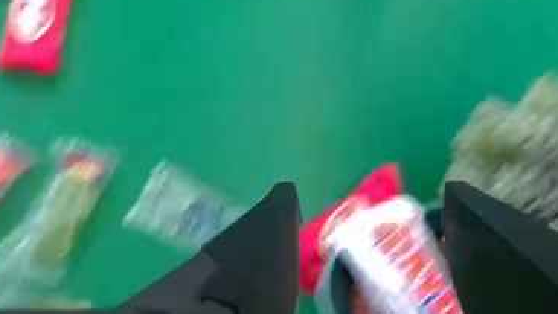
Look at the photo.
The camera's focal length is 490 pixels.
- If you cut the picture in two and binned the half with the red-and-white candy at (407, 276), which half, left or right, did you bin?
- right
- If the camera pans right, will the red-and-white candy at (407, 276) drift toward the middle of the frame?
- yes
